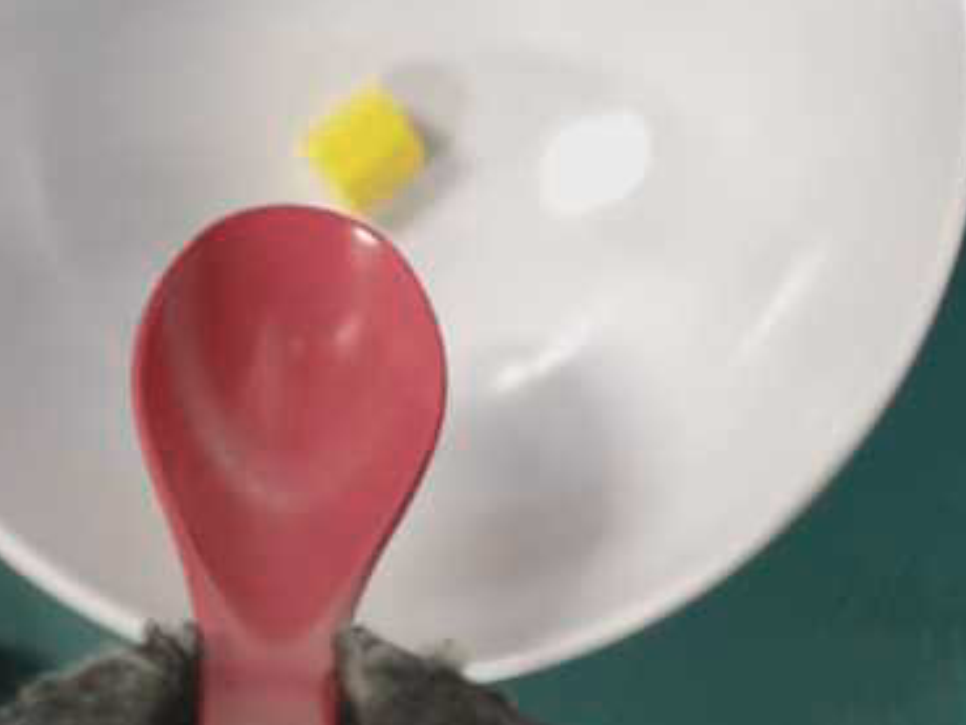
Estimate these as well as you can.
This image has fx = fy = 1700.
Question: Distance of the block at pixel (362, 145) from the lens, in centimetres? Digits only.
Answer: 25.3

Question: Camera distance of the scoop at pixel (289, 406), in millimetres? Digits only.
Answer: 184

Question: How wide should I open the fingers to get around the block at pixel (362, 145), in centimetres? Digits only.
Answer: 1.6

